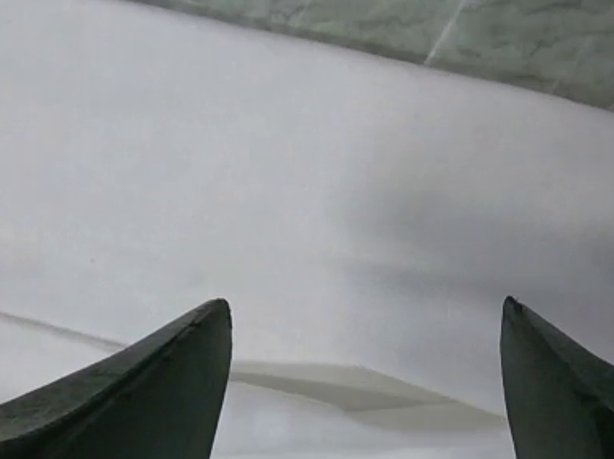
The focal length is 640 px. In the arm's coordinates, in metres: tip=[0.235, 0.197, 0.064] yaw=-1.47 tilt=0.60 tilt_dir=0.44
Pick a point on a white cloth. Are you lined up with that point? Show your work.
White cloth: pixel (84, 165)
Going straight down, the gripper lands at: (407, 247)
Error right in the image ≈ -0.110 m
Error up in the image ≈ 0.022 m
Image right, in the arm's axes = (cos(yaw), sin(yaw)) = (cos(-1.47), sin(-1.47)) = (0.101, -0.995)
Image up, in the arm's axes = (-sin(yaw), cos(yaw)) = (0.995, 0.101)
Move = error right * image right + error up * image up = -0.110 * (0.101, -0.995) + 0.022 * (0.995, 0.101) = (0.011, 0.112) m
Target = tip + move = (0.235, 0.197) + (0.011, 0.112) = (0.246, 0.309) m
Length of the move = sqrt(0.011^2 + 0.112^2) = 0.113 m
Lined up (within 0.02 m)? 0.113 >= 0.02, so no
